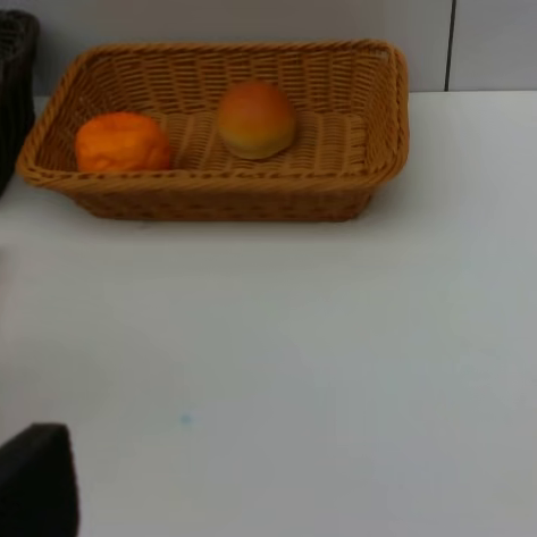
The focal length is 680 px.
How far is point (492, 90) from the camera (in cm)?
64.9
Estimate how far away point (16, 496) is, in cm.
9.8
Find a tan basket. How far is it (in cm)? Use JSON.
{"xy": [345, 87], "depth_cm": 61.9}
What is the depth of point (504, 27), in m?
0.603
